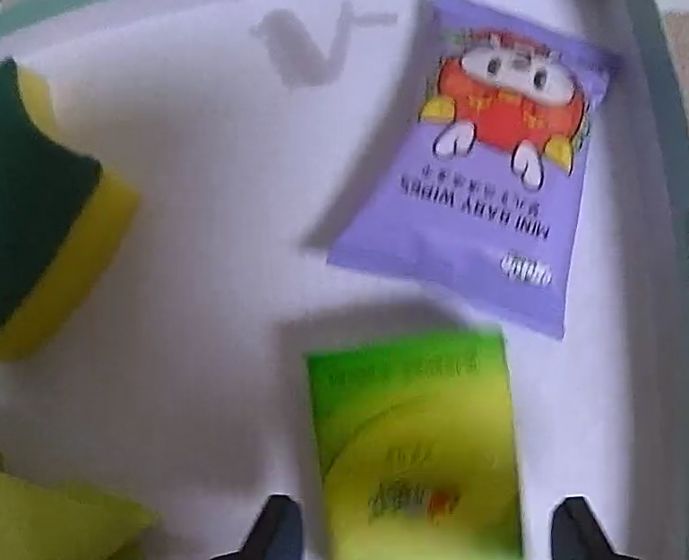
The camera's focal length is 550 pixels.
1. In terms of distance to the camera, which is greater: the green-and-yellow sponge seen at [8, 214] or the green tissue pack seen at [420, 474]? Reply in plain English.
My answer is the green-and-yellow sponge.
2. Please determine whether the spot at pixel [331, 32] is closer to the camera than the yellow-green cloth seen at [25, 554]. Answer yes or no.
no
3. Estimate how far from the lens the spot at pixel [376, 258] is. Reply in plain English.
14 centimeters or so.
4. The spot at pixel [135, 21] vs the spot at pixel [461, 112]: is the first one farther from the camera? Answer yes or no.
yes
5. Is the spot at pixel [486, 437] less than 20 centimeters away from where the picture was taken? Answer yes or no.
yes
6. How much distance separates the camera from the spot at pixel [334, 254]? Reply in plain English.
14 centimeters or so.
